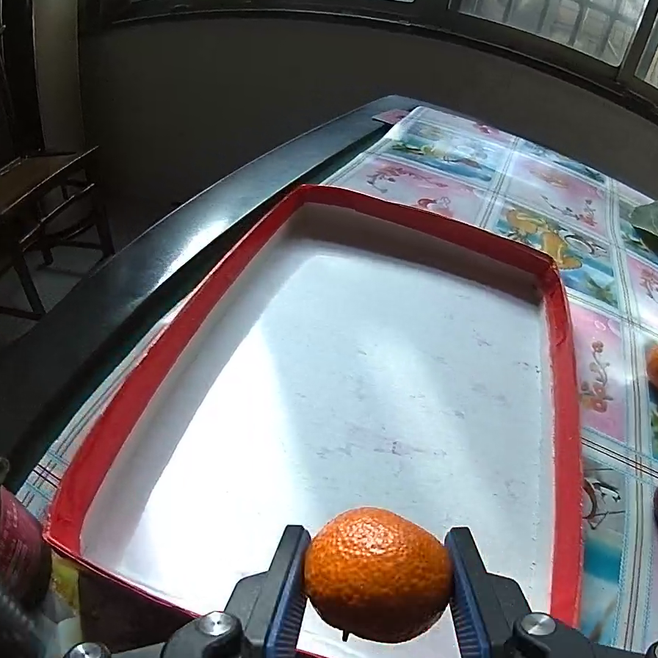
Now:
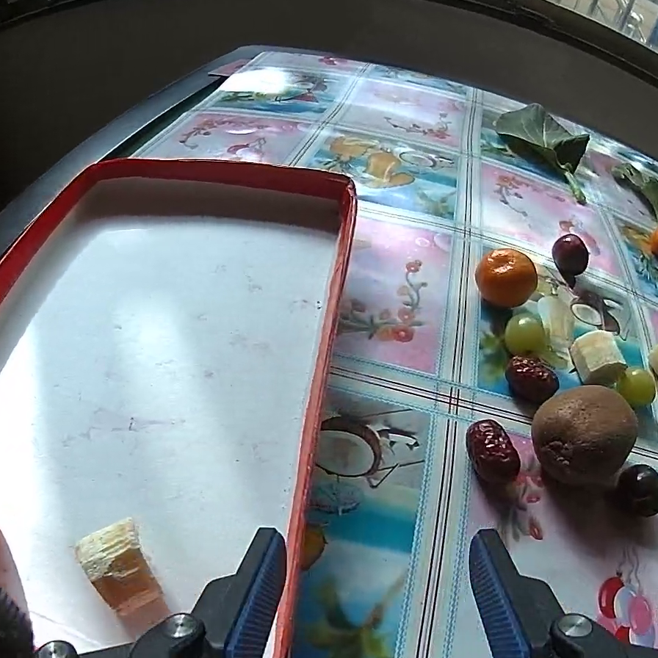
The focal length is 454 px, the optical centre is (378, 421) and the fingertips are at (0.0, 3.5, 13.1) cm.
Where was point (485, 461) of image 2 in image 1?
out of view
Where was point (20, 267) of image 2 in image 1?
[237, 270]
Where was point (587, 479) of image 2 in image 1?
out of view
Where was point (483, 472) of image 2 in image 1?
out of view
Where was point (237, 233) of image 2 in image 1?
[451, 286]
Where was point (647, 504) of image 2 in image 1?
out of view
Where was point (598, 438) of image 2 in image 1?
out of view
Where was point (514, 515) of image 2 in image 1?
out of view
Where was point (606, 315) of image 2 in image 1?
out of view
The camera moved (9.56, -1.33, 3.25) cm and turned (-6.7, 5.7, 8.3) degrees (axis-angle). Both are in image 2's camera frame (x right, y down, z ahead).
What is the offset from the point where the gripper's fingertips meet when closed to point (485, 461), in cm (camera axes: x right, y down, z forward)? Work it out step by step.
In image 1: out of view, so can't triangulate
Depth ≈ 19.0 cm
Right of the camera = (x − centre x) × depth / focal length = (485 − 378) × 19.0 / 454 = 4.5 cm
Down from the camera = (y − centre y) × depth / focal length = (461 − 421) × 19.0 / 454 = 1.7 cm
From the fingertips = (right, down, depth) − fingertips = (4.5, 1.7, 19.0) − (0.0, 3.5, 13.1) = (4.5, -1.8, 5.9) cm
Would the fingertips close on that exact spot? no
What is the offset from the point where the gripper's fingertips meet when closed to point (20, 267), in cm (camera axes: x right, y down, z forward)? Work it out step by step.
In image 1: (237, 270)
Lens distortion: too large to triangulate
Depth ≈ 20.0 cm
Right of the camera ≈ -21.8 cm
Down from the camera ≈ -9.4 cm
From the fingertips = (right, down, depth) − fingertips = (-21.8, -9.4, 20.0) − (0.0, 3.5, 13.1) = (-21.8, -12.9, 6.9) cm
Would the fingertips close on that exact spot? no
